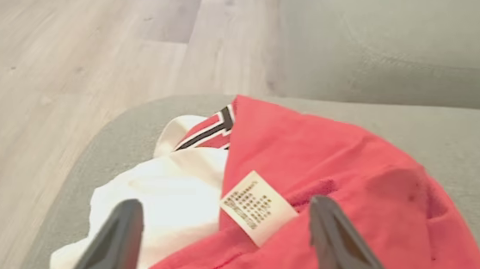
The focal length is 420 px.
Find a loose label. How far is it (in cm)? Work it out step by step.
Pixel: (255, 208)
Endpoints: (235, 185), (277, 229)
Size in pixels = sqrt((277 - 235)^2 + (229 - 185)^2) = 61 px
Physical size ≈ 3.0 cm
Distance = focal length * physical size / size in pixels = 420 * 3.0 / 61 = 20.7 cm
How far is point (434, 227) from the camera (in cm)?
22.4
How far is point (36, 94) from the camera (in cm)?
96.9
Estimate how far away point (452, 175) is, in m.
0.298
